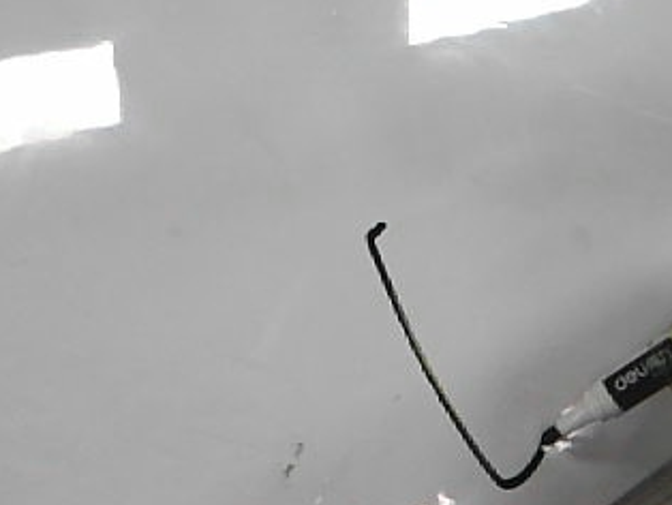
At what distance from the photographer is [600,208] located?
16.53 inches

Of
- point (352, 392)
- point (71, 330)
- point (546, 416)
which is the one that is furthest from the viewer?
point (546, 416)

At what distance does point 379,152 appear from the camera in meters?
0.370

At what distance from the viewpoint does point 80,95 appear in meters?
0.319

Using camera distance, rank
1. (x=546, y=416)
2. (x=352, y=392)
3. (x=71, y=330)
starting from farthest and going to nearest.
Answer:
(x=546, y=416) > (x=352, y=392) > (x=71, y=330)

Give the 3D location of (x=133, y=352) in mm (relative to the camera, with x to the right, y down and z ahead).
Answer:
(-56, 28, 296)

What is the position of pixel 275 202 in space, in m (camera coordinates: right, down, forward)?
(-0.019, -0.016, 0.340)

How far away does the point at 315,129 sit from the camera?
35.9cm

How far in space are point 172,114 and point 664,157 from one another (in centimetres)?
22.7

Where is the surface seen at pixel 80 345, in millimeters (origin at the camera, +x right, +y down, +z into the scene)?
(-69, 25, 289)

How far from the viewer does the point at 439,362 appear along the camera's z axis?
1.151ft

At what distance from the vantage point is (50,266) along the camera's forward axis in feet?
0.963

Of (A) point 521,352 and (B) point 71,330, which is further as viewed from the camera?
(A) point 521,352

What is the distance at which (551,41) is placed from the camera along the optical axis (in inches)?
17.30

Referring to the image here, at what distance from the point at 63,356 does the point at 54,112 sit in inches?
2.87

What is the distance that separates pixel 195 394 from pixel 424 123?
14.2 cm

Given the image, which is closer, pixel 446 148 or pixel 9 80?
pixel 9 80

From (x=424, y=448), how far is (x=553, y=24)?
0.202 m

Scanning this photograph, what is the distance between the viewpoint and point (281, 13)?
369 mm

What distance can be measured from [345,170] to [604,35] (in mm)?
165

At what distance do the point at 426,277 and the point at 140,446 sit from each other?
121mm

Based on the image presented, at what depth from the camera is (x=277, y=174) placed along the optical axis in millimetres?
344
